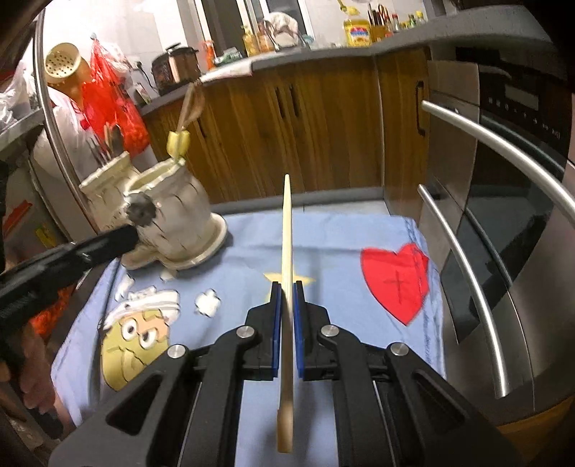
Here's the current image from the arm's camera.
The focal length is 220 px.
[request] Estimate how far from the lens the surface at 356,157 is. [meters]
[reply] About 0.966 m.
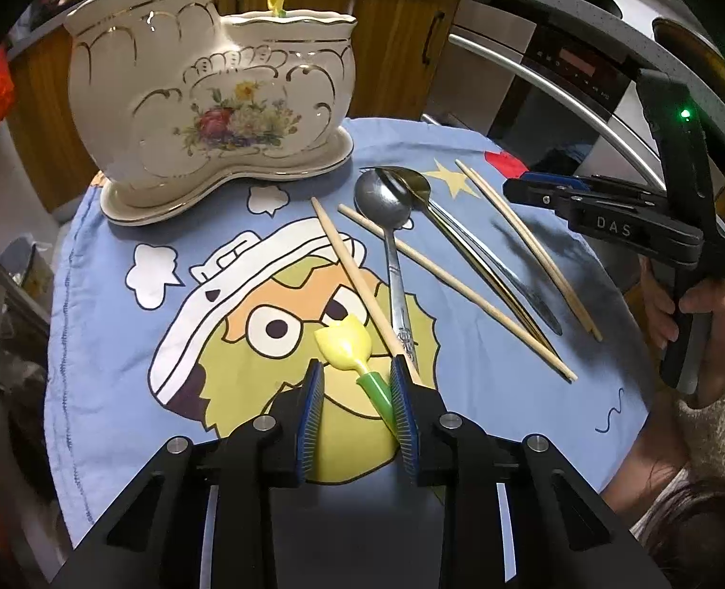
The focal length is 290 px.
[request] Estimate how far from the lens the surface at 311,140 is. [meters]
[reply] About 0.156 m.
